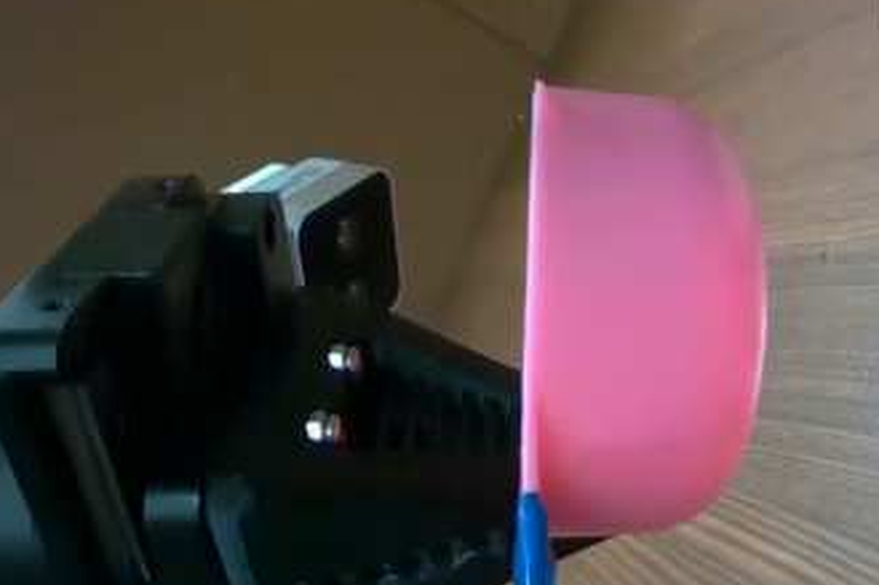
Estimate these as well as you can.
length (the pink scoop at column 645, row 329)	6.1 cm
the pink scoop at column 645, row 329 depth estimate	10.9 cm
